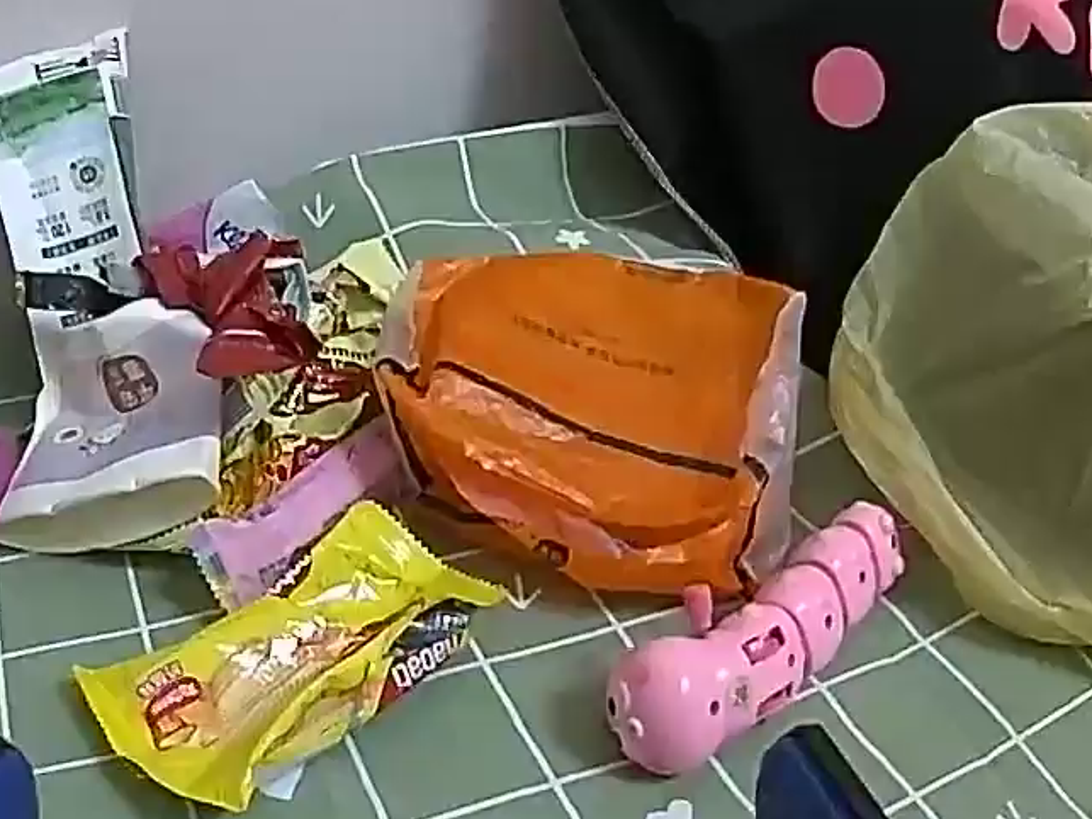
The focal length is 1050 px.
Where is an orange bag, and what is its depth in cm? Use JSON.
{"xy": [591, 432], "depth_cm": 34.5}
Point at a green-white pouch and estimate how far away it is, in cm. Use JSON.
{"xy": [56, 167], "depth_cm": 38.3}
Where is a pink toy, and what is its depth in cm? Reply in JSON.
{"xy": [761, 646], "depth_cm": 28.2}
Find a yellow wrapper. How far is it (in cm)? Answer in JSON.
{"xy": [275, 677], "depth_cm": 29.4}
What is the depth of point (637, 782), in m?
0.279
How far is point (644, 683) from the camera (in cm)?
26.8
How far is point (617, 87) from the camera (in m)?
0.415
